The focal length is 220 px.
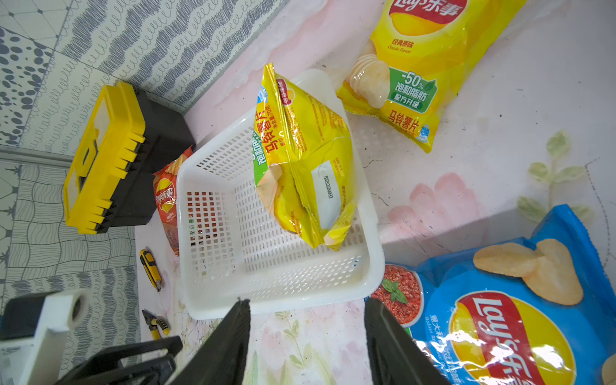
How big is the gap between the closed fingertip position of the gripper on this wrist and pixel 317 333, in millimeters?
303

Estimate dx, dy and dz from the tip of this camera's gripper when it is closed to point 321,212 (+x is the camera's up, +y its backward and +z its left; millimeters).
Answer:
(30, -101, -14)

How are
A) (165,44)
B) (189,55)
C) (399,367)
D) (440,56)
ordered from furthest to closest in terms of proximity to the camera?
(189,55) > (165,44) > (440,56) > (399,367)

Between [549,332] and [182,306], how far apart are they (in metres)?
0.655

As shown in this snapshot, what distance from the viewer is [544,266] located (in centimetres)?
17.5

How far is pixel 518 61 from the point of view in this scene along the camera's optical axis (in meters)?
0.250

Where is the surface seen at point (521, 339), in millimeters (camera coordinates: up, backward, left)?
(-114, -174, -175)

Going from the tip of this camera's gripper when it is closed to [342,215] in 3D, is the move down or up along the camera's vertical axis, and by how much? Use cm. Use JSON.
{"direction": "up", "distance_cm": 2.7}

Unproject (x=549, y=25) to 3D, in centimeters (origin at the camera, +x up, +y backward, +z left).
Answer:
(16.8, -24.0, -27.2)

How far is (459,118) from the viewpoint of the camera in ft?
0.902

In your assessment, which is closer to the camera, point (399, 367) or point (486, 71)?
point (399, 367)

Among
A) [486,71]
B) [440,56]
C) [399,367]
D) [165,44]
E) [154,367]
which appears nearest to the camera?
[399,367]

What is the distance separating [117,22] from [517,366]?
75.5 centimetres

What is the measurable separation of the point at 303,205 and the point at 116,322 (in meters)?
0.822

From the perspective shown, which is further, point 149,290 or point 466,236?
point 149,290

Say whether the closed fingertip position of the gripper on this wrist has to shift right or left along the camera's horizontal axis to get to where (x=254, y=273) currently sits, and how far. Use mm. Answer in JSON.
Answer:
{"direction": "left", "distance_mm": 99}

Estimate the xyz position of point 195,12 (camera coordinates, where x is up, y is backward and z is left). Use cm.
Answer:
(34.9, -46.0, 23.5)

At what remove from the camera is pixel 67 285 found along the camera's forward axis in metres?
0.605

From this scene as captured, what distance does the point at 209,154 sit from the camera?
40.0 centimetres

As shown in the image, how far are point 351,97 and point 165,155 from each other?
49.1 cm

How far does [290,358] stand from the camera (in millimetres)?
368

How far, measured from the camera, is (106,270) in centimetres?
68.3

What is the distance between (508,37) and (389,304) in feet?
1.071

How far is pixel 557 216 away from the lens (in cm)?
18.7

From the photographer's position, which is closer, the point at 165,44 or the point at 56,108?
the point at 165,44

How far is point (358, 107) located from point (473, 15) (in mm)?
146

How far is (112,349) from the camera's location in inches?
9.30
